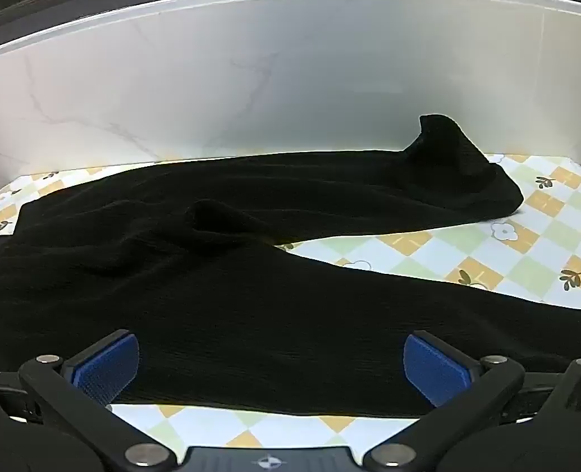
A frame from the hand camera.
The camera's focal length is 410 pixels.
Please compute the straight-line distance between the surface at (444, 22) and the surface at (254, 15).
Approx. 27.2 cm.
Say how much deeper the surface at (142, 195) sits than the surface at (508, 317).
Approx. 19.6 cm.
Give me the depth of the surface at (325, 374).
Approx. 38.0 cm.
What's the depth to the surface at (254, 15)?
Approx. 52.8 cm.
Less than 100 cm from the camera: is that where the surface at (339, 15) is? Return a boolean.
True
